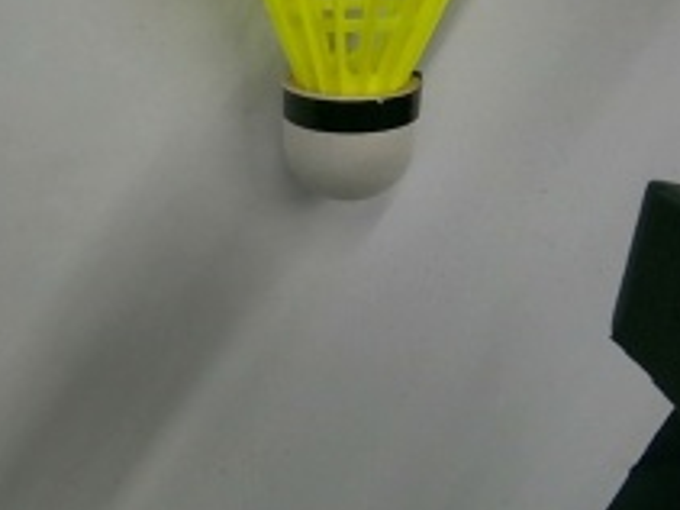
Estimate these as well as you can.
Operator: Quick one: point (610, 62) or point (1, 20), which is farther out from the camera?
[a] point (610, 62) [b] point (1, 20)
Robot: a
Operator: What is the depth value of point (120, 114)?
[a] 14 centimetres [b] 23 centimetres [c] 5 centimetres [d] 8 centimetres
Robot: a
Operator: Give an estimate of the distance between point (120, 114) and point (1, 20). Round it.
Robot: 3 centimetres
Operator: Does point (665, 137) fall at a range of less than 9 centimetres from the camera?
[a] Yes [b] No
Robot: b
Operator: How far back from the lens is point (98, 482)?
[a] 25 centimetres [b] 15 centimetres
Robot: b
Operator: Straight-line distance, point (665, 137) to point (175, 166)?
[a] 12 centimetres [b] 24 centimetres [c] 50 centimetres
Robot: a
Operator: i need the depth for point (175, 166)
[a] 14 centimetres [b] 57 centimetres [c] 7 centimetres [d] 29 centimetres
Robot: a
